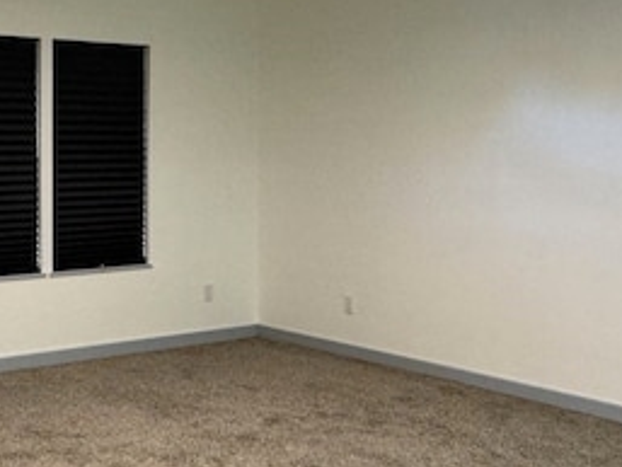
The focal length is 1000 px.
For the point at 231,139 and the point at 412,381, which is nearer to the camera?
the point at 412,381

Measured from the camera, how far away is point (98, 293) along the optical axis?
620 cm

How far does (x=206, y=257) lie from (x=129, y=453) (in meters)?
2.57

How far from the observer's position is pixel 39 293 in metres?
5.92

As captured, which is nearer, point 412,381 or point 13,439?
point 13,439

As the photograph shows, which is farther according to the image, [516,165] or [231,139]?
[231,139]

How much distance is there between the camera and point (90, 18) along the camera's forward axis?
19.7 feet

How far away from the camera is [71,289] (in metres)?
6.07

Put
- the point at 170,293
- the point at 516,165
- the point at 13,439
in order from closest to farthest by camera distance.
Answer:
the point at 13,439
the point at 516,165
the point at 170,293

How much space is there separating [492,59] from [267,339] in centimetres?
252

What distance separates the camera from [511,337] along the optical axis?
5.53 metres

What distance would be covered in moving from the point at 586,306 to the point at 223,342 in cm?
257

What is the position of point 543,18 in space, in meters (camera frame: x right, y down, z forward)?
(1.17, -1.10, 5.28)

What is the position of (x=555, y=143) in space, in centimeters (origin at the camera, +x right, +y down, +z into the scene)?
(123, -45, 528)

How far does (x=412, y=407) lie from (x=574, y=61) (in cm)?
191

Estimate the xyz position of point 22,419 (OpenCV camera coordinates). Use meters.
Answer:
(-1.41, 0.92, 4.77)

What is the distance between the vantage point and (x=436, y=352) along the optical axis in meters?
5.91

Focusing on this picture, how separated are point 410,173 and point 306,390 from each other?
144 centimetres

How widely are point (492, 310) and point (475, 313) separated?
11cm

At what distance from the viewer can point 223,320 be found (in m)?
6.90

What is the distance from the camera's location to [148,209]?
643 centimetres

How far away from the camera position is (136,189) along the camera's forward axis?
6395 millimetres

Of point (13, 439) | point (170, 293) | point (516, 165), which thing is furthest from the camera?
point (170, 293)
